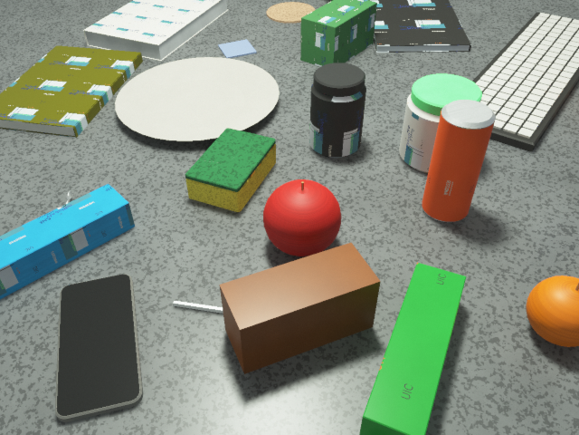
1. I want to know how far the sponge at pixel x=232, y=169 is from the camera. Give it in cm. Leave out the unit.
65.7
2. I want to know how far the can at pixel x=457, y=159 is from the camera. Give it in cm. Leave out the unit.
58.1
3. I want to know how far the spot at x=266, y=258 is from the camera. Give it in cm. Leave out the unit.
60.1
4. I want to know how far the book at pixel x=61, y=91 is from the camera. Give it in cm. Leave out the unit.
84.3
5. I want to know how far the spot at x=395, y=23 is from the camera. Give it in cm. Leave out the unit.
102.8
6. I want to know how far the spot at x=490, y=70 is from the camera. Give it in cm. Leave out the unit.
88.0
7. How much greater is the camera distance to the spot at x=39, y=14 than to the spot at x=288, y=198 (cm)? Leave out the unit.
56.2
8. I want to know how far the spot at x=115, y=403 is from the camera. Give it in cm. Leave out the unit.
46.2
